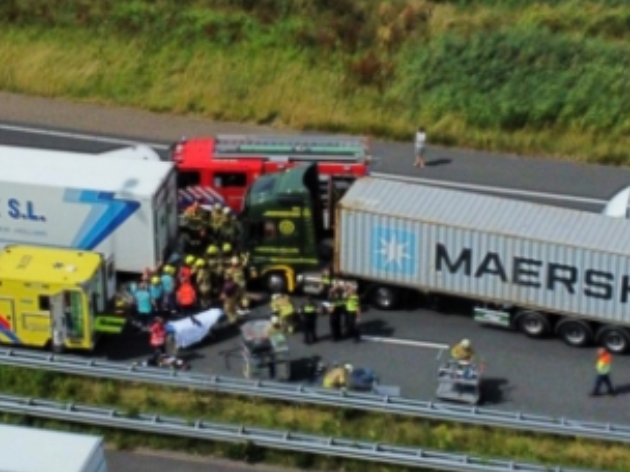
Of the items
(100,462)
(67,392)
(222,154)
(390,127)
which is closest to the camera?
(100,462)

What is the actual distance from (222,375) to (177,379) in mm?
1669

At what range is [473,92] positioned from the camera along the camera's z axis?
5057 cm

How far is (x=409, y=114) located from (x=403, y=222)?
13759mm

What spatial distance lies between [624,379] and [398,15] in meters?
22.9

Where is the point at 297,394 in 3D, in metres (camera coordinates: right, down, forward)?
(-0.37, 3.36, 32.97)

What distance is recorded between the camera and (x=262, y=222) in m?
38.2

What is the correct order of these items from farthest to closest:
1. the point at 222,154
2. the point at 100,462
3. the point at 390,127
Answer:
1. the point at 390,127
2. the point at 222,154
3. the point at 100,462

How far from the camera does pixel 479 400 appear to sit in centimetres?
3394

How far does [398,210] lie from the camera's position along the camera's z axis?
37000mm

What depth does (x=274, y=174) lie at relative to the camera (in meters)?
39.6

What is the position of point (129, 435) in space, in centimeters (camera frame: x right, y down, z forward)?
(-382, 412, 3209)

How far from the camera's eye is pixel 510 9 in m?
57.1

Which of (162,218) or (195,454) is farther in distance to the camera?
(162,218)

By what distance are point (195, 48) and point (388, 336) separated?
66.4 feet

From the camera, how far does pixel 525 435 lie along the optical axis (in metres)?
32.2

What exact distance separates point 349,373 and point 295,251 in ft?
17.3

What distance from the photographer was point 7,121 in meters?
49.8

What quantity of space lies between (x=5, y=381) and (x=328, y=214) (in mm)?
10326

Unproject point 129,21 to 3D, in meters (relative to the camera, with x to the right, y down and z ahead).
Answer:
(-6.60, -7.63, 55.44)

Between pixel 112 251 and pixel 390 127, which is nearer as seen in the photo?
pixel 112 251

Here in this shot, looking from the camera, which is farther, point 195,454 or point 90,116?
point 90,116

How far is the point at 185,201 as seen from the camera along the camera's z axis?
1622 inches
